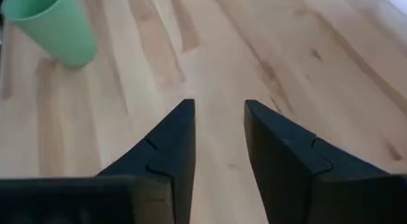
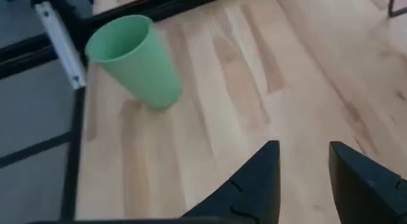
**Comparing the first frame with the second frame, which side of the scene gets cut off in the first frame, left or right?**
left

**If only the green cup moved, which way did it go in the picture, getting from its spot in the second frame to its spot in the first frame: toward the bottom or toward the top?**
toward the top

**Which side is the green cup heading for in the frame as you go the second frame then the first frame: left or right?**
left

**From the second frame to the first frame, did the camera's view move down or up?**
down

